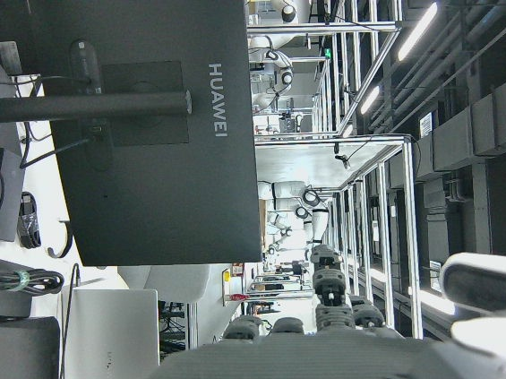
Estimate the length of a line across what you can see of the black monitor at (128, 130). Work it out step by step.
Physical size ≈ 31.4 cm
Opposite edges: (53, 135), (252, 124)
Apparent size = √((252 − 53)² + (135 − 124)²) = 199 px
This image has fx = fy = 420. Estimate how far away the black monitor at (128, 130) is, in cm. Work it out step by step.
Depth = focal length × physical size ÷ apparent size = 420 × 31.4 ÷ 199 = 66.3 cm
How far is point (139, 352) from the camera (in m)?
0.825
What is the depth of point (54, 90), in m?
0.649
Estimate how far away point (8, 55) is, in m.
0.669
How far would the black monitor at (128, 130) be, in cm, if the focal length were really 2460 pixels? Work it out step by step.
Depth = focal length × physical size ÷ apparent size = 2460 × 31.4 ÷ 199 = 388.2 cm
